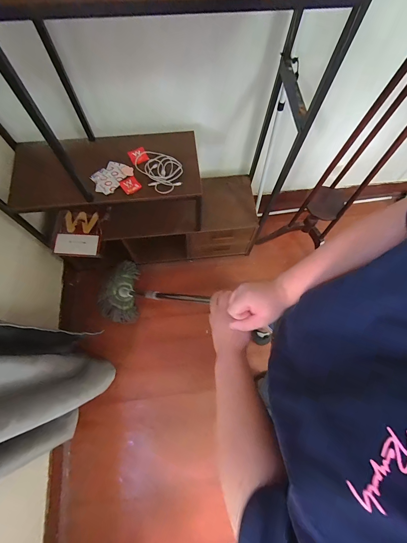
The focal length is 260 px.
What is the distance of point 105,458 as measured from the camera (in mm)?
1174

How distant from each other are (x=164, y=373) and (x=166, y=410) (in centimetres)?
18.1

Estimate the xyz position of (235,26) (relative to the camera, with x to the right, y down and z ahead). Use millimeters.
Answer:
(87, -659, 706)

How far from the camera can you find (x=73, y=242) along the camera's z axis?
115.2 cm

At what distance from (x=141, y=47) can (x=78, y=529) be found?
1764 millimetres

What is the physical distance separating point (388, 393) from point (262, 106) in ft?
3.49

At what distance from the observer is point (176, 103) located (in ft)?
3.20

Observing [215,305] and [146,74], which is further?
[146,74]

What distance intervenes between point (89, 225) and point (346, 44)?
106.9 cm

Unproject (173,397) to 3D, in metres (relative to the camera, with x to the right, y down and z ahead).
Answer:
(-0.156, 0.650, 1.351)

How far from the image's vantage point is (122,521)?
3.652 feet

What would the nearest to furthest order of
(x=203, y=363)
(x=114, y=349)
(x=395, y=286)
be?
(x=395, y=286) → (x=114, y=349) → (x=203, y=363)

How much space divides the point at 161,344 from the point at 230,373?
3.094 feet

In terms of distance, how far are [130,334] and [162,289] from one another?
0.998ft

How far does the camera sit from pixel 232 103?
97.9cm

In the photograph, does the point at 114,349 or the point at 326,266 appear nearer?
the point at 326,266

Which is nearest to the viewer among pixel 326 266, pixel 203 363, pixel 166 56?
pixel 326 266

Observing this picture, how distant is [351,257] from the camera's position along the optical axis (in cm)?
40.2

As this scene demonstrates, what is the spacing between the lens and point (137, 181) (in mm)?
939

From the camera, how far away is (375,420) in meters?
0.20

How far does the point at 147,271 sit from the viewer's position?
4.667 feet

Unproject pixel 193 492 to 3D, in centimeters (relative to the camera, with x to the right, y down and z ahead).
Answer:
(-4.6, 103.5, 123.0)

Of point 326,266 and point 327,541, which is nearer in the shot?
point 327,541
